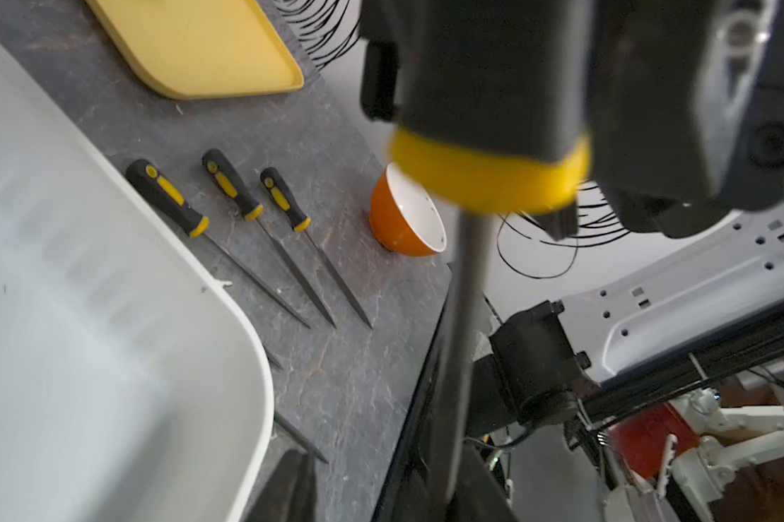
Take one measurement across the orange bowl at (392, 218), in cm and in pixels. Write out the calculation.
True size: about 9.9 cm
Edges: (381, 174), (422, 255)
Size in the image = sqrt((422 - 381)^2 + (255 - 174)^2) = 91 px
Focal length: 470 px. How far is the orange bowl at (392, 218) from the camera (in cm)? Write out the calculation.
Depth = focal length * true size / size in the image = 470 * 9.9 / 91 = 51.1 cm
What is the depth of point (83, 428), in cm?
21.6
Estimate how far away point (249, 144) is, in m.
0.456
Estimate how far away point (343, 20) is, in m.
0.749
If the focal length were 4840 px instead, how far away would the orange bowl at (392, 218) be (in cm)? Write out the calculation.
Depth = focal length * true size / size in the image = 4840 * 9.9 / 91 = 526.5 cm
